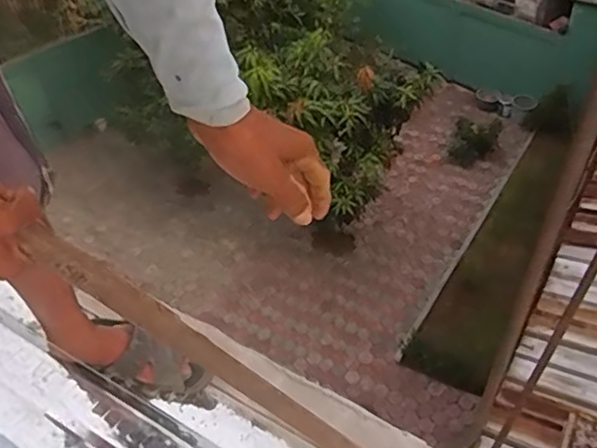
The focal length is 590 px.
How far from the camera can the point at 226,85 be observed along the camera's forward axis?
45.1cm

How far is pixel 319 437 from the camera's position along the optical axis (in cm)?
72.3

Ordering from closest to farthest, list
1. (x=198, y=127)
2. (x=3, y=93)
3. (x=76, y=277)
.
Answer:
(x=198, y=127), (x=76, y=277), (x=3, y=93)

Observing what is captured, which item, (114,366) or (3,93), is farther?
(114,366)

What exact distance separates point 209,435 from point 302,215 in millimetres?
558

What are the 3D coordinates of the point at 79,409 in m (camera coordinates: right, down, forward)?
(-0.339, 0.289, 0.939)

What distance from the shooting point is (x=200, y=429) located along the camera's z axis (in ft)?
3.097

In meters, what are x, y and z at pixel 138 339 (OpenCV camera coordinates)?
(-0.262, 0.189, 0.986)

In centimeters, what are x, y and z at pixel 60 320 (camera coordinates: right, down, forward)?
(-36.2, 14.8, 92.3)

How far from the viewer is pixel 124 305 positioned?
0.603 m

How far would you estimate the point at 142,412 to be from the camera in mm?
934

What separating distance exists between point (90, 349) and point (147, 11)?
2.124 feet

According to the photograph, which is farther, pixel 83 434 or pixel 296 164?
pixel 83 434

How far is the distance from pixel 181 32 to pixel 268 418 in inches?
27.42

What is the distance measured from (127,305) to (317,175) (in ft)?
0.789

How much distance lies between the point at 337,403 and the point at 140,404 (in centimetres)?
31.2

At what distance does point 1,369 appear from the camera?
0.993 metres

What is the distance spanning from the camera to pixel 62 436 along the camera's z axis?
2.972 ft

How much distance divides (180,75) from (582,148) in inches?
11.88

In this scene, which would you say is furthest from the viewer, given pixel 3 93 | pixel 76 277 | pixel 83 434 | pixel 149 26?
pixel 83 434

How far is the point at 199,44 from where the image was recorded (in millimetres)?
430

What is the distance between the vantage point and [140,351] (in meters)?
0.981
